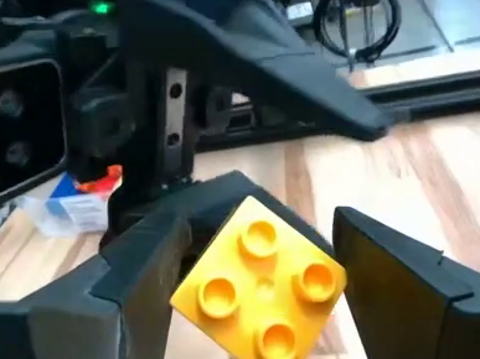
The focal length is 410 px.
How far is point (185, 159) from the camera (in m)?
0.17
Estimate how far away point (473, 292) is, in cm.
6.1
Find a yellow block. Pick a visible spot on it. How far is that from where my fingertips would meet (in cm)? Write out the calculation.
Where the fingertips would meet: at (260, 223), depth ~ 10.9 cm
Yellow block: at (261, 289), depth ~ 8.9 cm
Ahead = object depth - fingertip depth = 8.9 - 10.9 = -2.0 cm
Right of the fingertips ~ -0.2 cm
Down from the fingertips ~ 1.1 cm
Distance = sqrt(ahead**2 + right**2 + down**2) = sqrt((-2.0)**2 + (-0.2)**2 + 1.1**2) = 2.3 cm
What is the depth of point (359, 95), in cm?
10.8
